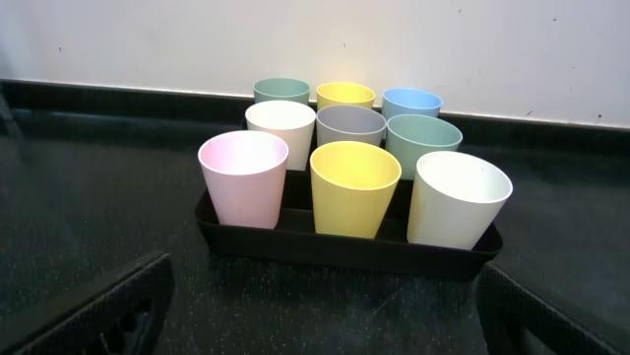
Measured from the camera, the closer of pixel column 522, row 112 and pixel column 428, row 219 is pixel column 428, row 219.
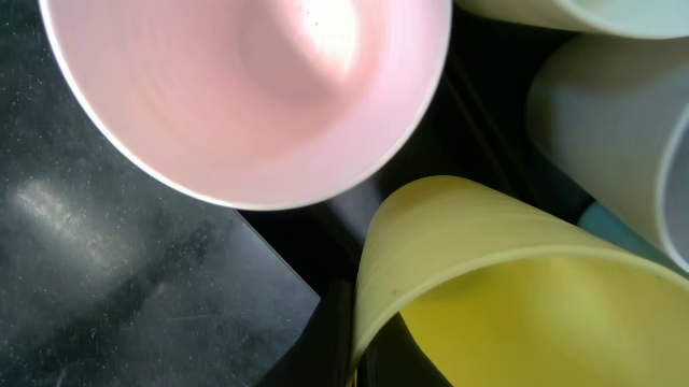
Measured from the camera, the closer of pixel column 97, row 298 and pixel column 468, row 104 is pixel column 468, row 104.
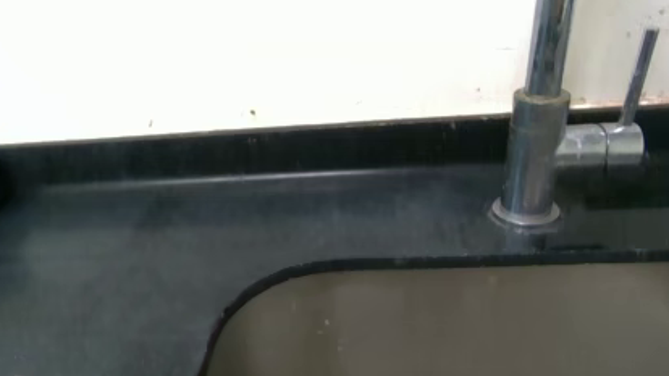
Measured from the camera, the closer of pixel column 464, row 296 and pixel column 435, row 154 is pixel column 464, row 296.
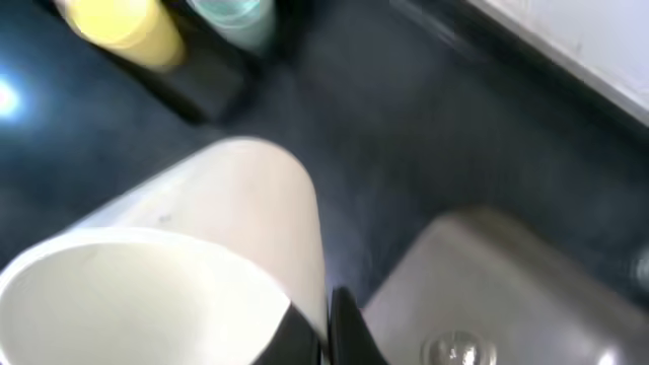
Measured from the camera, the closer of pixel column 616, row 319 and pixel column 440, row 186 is pixel column 440, row 186.
